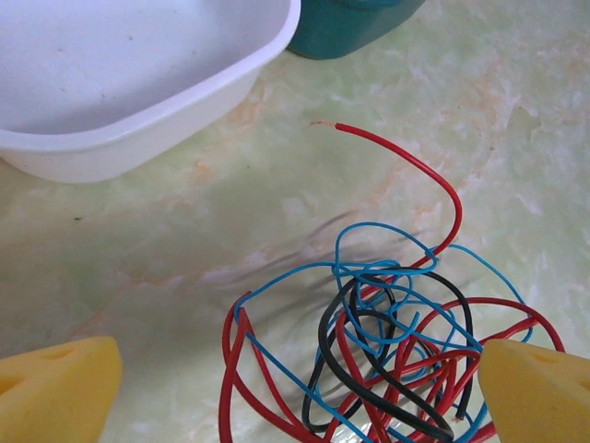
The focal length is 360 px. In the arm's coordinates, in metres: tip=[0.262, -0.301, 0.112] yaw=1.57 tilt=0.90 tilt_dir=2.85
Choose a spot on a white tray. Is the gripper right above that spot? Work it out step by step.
White tray: pixel (109, 82)
Spot straight below the gripper: (234, 340)
Offset right in the image ≈ -0.078 m
Offset up in the image ≈ 0.130 m
Image right, in the arm's axes = (cos(yaw), sin(yaw)) = (cos(1.57), sin(1.57)) = (0.001, 1.000)
Image up, in the arm's axes = (-sin(yaw), cos(yaw)) = (-1.000, 0.001)
Move = offset right · image right + offset up · image up = -0.078 · (0.001, 1.000) + 0.130 · (-1.000, 0.001) = (-0.130, -0.078) m
Goal = tip + move = (0.262, -0.301) + (-0.130, -0.078) = (0.132, -0.379) m
Distance to move = √((-0.130)² + (-0.078)²) = 0.152 m
Lined up (within 0.02 m)? 0.152 ≥ 0.02, so no
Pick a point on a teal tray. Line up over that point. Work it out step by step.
Teal tray: pixel (335, 28)
Spot straight below the gripper: (234, 340)
Offset right in the image ≈ 0.038 m
Offset up in the image ≈ 0.172 m
Image right, in the arm's axes = (cos(yaw), sin(yaw)) = (cos(1.57), sin(1.57)) = (0.001, 1.000)
Image up, in the arm's axes = (-sin(yaw), cos(yaw)) = (-1.000, 0.001)
Move = offset right · image right + offset up · image up = 0.038 · (0.001, 1.000) + 0.172 · (-1.000, 0.001) = (-0.172, 0.038) m
Goal = tip + move = (0.262, -0.301) + (-0.172, 0.038) = (0.090, -0.263) m
Distance to move = √((-0.172)² + 0.038²) = 0.176 m
Already lined up (within 0.02 m)? 0.176 ≥ 0.02, so no
